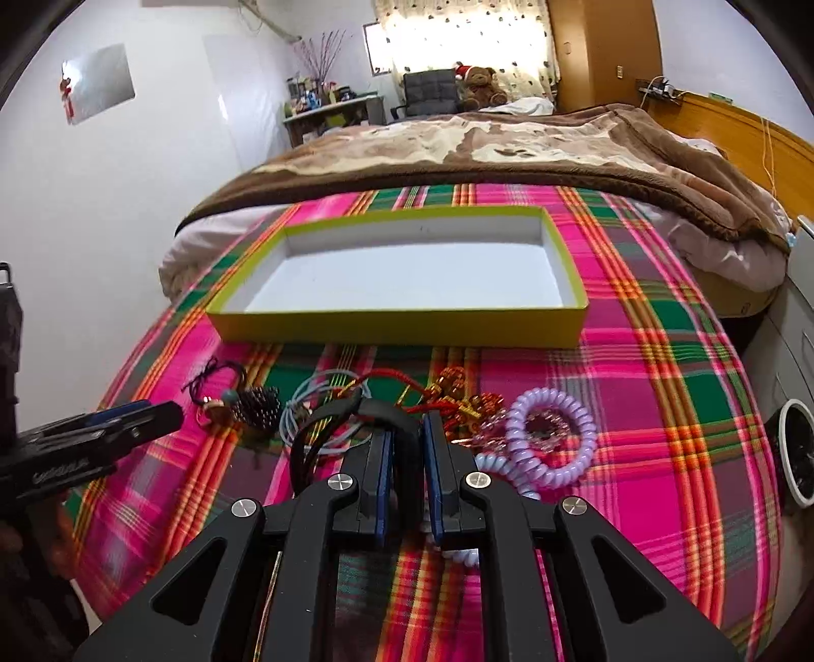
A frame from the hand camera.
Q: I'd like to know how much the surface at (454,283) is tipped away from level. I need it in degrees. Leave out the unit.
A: 1
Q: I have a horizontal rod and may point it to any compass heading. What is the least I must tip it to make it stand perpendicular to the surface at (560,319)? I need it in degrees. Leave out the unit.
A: 1
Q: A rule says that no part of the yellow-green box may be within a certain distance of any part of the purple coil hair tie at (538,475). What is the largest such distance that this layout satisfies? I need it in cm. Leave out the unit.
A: 4
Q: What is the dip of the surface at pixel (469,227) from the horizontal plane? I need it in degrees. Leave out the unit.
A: 70
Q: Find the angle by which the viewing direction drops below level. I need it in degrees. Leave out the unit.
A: 44
